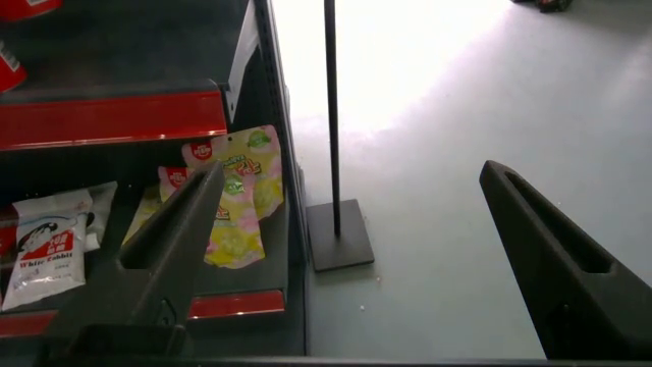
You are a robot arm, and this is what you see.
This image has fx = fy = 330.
Compared with the spot at pixel (283, 129), is the spot at pixel (520, 329) closer to the camera? Answer: No
What is the Euclidean distance between the spot at pixel (283, 129) and the spot at pixel (339, 241)? Roughly is fine. Reply in plain English. Answer: Straight line: 0.61 m.
Let me check the distance from the spot at pixel (520, 329) to the spot at pixel (326, 268). Roughly is fine. Reply in plain English. Answer: About 0.65 m.
Guess how far the spot at pixel (339, 241) is from the lens. Roughly is fine. Reply in plain English. Answer: I'd estimate 1.22 m.
Who is nearer to the camera, the spot at pixel (326, 268) or the spot at pixel (369, 170)? Reply in plain English. Answer: The spot at pixel (326, 268), it seems.
